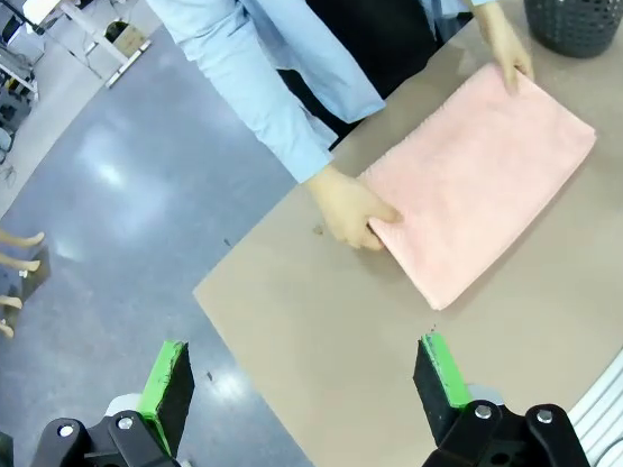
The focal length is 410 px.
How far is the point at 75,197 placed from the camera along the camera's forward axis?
7.830 ft

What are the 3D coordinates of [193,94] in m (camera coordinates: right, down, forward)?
(-0.710, -0.839, 2.300)

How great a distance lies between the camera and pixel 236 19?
51.3cm

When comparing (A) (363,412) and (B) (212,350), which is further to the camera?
(B) (212,350)

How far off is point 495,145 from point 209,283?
0.561m

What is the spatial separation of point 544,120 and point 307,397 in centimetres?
59.6

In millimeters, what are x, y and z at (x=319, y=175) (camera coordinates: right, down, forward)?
(11, -81, 569)

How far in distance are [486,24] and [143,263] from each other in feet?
6.158

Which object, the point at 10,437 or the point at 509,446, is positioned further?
the point at 10,437

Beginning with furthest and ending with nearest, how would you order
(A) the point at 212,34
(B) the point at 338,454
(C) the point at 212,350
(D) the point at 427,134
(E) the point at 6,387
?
1. (E) the point at 6,387
2. (C) the point at 212,350
3. (D) the point at 427,134
4. (B) the point at 338,454
5. (A) the point at 212,34

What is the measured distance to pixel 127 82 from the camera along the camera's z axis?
8.722 ft

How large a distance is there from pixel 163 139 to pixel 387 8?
1.910m

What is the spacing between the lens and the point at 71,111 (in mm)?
2812

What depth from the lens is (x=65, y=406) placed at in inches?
72.39

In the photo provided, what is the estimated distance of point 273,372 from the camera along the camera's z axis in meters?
0.643

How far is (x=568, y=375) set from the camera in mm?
481

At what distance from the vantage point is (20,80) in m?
3.105

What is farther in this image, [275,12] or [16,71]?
[16,71]

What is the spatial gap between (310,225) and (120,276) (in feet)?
5.404

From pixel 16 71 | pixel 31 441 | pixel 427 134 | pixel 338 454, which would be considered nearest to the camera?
pixel 338 454

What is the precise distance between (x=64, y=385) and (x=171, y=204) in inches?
47.64

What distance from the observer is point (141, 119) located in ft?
7.878

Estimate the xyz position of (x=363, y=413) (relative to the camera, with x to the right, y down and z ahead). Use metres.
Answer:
(0.078, 0.271, 0.571)
